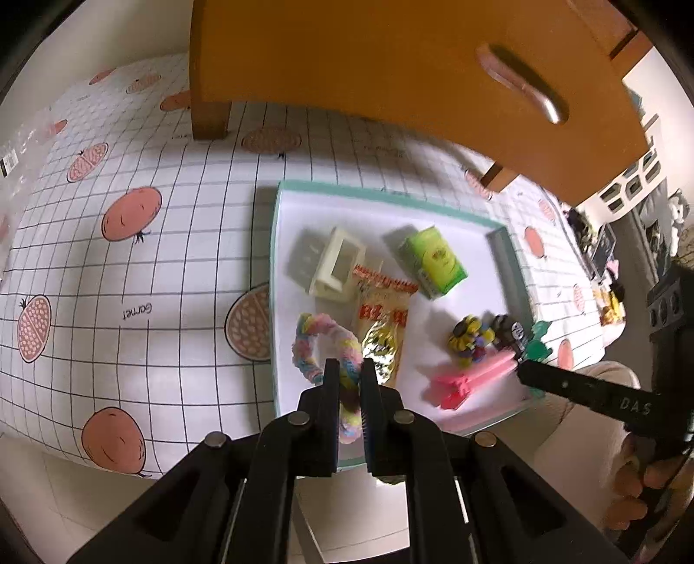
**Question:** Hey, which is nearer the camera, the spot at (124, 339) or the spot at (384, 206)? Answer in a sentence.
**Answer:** The spot at (124, 339) is in front.

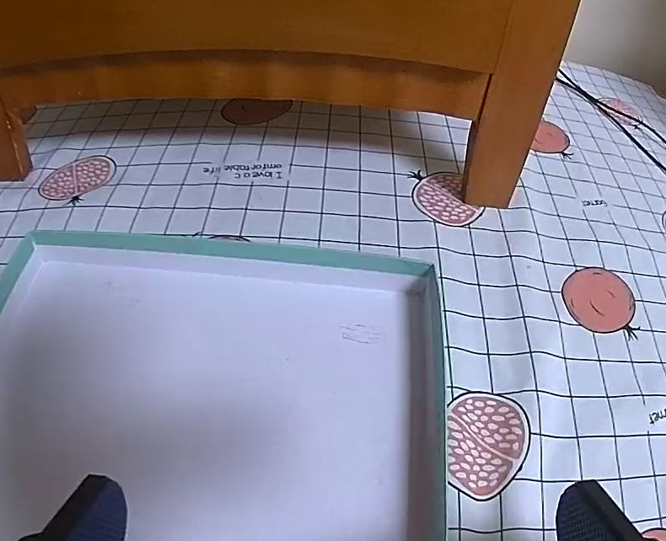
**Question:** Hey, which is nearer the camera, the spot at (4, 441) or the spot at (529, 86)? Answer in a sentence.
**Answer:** The spot at (4, 441) is in front.

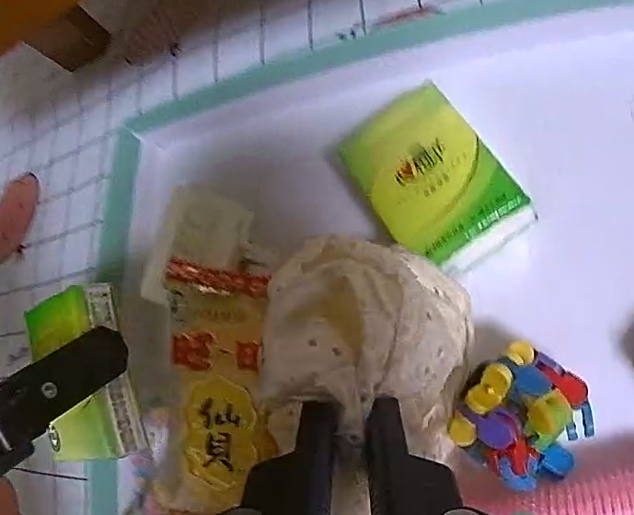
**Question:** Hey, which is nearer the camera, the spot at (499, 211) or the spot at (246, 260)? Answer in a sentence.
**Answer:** The spot at (499, 211) is in front.

